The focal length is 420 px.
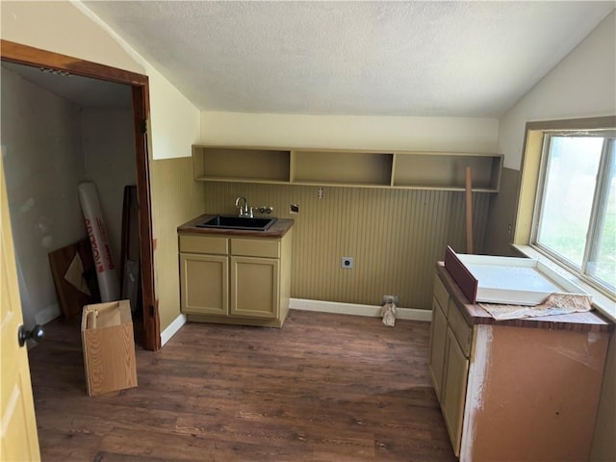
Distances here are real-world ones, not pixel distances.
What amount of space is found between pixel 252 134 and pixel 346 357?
2077 mm

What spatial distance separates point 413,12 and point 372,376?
225cm

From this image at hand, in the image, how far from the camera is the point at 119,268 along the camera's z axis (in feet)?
13.1

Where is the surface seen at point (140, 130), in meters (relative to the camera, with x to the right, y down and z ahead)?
(-1.13, -0.67, 2.79)

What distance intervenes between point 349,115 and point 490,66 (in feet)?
4.19

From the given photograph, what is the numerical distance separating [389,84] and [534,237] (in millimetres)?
1473

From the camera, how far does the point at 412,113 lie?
3.46 metres

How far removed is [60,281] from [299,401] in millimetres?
2414

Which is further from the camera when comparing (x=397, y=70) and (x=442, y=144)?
(x=442, y=144)

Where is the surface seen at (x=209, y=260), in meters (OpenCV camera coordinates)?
(-0.81, 0.24, 3.43)

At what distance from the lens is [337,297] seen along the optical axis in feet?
13.0

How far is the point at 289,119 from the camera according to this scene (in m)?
3.68

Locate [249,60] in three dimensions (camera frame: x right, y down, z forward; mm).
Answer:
(-378, -1109, 2705)

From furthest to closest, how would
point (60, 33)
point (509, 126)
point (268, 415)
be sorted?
point (509, 126) → point (268, 415) → point (60, 33)

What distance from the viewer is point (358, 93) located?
123 inches

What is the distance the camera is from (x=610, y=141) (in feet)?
6.89

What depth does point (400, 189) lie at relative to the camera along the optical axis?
3592 millimetres

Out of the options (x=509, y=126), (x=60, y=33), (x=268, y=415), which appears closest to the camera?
(x=60, y=33)

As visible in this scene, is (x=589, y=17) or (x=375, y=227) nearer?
(x=589, y=17)

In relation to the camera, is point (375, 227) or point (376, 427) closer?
point (376, 427)

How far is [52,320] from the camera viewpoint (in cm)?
358

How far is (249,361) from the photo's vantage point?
303 cm

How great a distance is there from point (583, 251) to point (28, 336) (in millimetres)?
2588
